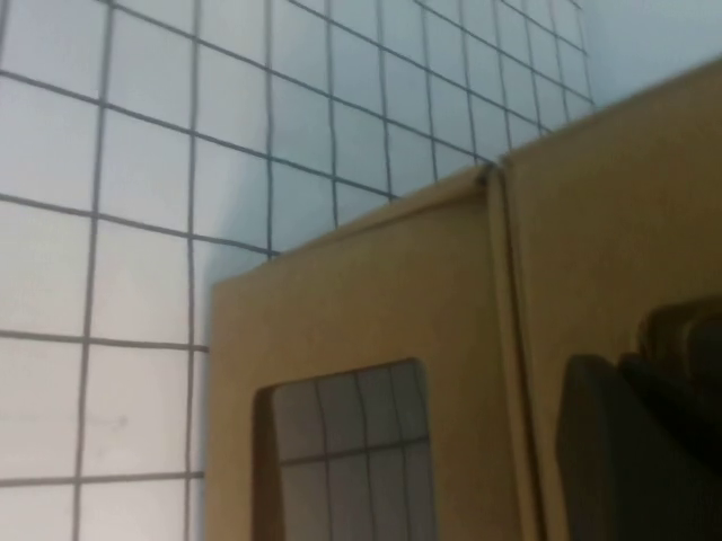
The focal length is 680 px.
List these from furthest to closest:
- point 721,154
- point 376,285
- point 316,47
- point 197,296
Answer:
point 316,47 > point 197,296 > point 376,285 > point 721,154

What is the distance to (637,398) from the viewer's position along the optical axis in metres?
0.10

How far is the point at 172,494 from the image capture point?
0.839ft

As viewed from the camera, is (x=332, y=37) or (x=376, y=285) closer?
(x=376, y=285)

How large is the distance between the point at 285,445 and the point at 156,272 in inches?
3.55

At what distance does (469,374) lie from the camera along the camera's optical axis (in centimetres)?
18.1

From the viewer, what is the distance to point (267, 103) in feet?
1.13

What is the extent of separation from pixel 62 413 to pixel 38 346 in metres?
0.03

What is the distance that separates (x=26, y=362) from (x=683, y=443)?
21.3 centimetres

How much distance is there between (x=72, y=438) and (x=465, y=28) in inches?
15.47

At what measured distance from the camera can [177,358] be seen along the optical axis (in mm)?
272

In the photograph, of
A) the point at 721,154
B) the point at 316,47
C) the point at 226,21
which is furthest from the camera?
the point at 316,47

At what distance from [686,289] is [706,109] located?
3.9 centimetres

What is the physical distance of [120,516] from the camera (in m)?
0.24

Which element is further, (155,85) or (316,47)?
(316,47)

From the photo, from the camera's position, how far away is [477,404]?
0.581 ft

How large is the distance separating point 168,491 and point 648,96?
0.678 feet

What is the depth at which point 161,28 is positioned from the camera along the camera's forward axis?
31.3cm

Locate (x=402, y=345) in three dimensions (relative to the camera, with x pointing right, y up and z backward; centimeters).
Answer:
(1.5, -2.0, -20.2)

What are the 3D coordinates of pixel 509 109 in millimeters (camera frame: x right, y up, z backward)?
(116, 125, -507)

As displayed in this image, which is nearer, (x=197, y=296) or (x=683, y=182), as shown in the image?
(x=683, y=182)

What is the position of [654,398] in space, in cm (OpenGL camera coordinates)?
(4.3, -1.7, -9.8)

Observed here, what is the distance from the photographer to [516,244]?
174 mm
